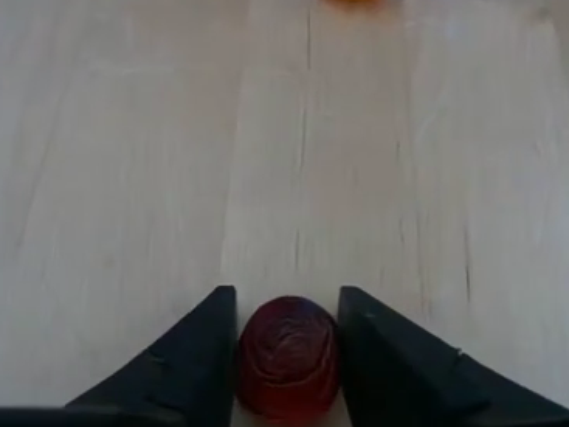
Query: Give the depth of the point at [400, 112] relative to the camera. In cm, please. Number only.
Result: 13.0
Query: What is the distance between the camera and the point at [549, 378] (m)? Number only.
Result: 0.104
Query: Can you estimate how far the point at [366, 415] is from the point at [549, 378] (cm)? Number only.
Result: 4.3
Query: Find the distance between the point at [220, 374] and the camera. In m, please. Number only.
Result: 0.079
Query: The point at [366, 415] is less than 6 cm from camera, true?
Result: no
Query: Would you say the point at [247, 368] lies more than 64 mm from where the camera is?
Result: yes
